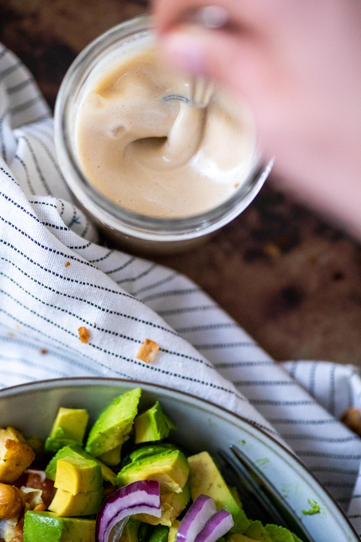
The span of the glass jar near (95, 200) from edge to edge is 8.3 cm.
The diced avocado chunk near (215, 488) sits 29.8 cm from the camera.
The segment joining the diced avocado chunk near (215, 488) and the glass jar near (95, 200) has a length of 12.4 cm.
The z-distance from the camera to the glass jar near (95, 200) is 27.2 cm.
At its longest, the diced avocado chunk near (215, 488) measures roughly 3.7 cm.
